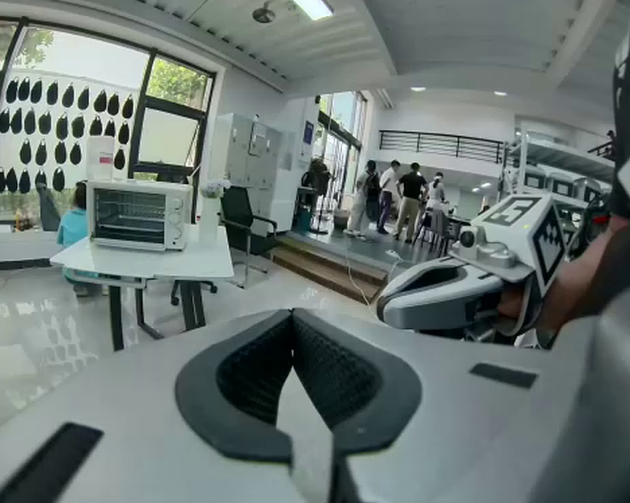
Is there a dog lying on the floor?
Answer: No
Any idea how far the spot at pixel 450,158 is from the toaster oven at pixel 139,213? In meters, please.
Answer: 5.79 m
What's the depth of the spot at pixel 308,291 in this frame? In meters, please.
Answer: 2.26 m
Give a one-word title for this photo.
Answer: Workshop
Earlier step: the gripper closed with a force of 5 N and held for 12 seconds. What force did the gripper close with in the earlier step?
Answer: The gripper closed with a force of 5 N.
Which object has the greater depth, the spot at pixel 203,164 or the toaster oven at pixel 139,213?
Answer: the spot at pixel 203,164
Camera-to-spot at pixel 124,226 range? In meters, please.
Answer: 0.66 m
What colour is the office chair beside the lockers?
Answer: Black
